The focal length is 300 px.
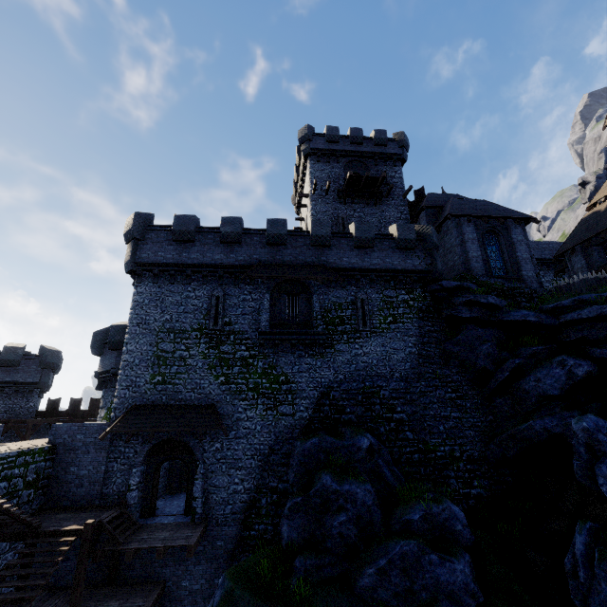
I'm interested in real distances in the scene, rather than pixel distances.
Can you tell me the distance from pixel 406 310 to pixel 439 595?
45.3 ft

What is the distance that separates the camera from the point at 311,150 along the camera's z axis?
3070 centimetres

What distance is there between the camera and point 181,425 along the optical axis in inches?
630

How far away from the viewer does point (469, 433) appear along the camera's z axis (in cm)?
1711

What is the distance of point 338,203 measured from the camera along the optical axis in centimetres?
2931

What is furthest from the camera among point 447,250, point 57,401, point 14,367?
point 57,401

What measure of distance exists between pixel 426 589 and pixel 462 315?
544 inches

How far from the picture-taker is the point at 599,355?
15.9 metres

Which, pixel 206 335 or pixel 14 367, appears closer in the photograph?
pixel 206 335

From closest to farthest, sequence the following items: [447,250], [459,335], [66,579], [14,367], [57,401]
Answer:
[66,579], [459,335], [447,250], [14,367], [57,401]

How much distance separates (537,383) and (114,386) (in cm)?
2607

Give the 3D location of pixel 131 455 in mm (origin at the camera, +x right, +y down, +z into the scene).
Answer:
(-9017, 7974, 15898)

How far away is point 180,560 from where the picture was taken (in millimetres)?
14570

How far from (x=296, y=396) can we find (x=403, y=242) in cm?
1258

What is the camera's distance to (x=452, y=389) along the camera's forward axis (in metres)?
18.2

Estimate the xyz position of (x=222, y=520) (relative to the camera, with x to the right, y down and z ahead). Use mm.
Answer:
(-4104, 10968, 15359)

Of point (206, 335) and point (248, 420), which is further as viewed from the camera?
point (206, 335)

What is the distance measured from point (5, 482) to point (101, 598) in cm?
640

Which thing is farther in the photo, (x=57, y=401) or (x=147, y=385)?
(x=57, y=401)

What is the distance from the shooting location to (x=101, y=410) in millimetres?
22078

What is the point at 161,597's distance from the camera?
553 inches

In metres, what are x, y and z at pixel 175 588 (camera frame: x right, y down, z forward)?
(-5.97, 13.34, 14.20)

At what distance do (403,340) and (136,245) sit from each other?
18128mm
